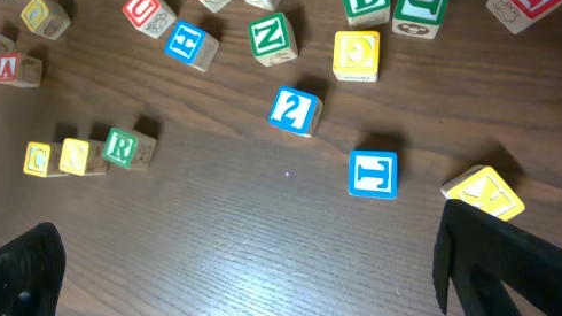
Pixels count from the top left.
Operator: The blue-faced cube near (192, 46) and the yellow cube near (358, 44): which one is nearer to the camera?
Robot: yellow cube
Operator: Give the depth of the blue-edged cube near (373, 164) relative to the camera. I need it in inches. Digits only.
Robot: 9.7
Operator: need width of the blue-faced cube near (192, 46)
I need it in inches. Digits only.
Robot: 1.6
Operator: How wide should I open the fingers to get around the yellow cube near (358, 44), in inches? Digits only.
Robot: 1.2
